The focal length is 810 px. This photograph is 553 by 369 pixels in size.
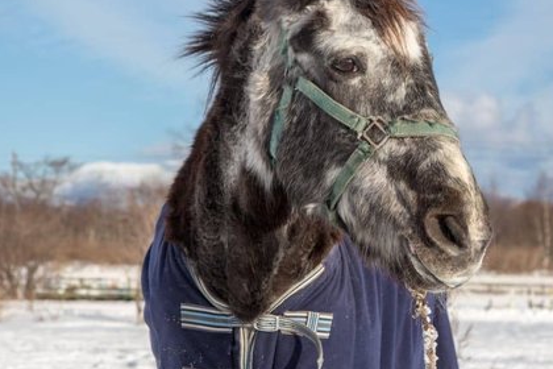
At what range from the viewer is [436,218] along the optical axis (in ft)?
8.06

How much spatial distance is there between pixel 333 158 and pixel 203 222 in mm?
673

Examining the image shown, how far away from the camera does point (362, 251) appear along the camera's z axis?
107 inches

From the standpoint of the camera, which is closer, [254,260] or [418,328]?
[254,260]

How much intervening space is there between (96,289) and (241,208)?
2362cm

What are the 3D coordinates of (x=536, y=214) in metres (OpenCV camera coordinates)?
(20.00, 2.28, 62.32)

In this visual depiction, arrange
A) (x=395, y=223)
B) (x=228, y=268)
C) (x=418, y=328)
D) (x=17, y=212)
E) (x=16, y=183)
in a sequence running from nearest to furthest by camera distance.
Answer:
(x=395, y=223), (x=228, y=268), (x=418, y=328), (x=17, y=212), (x=16, y=183)

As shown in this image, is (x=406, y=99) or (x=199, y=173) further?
(x=199, y=173)

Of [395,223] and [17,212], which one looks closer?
[395,223]

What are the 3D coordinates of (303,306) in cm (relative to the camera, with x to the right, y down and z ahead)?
(10, 46, 307)

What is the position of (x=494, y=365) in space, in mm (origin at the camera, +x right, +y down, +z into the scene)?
(3332, 2767, 12453)

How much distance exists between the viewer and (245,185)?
3.00 m

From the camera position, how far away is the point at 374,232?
264cm

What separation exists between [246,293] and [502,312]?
2049cm

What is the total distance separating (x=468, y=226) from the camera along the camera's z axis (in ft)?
7.86

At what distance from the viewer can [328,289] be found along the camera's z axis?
124 inches

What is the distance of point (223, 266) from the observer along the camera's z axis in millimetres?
3097

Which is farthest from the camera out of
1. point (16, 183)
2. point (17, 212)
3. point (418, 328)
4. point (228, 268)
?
point (16, 183)

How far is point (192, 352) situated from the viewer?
10.3ft

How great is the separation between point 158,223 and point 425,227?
5.53 feet

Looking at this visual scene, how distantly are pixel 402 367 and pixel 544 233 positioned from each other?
2228 inches

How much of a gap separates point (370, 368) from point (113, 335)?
14.6 meters

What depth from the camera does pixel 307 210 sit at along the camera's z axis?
9.17 ft
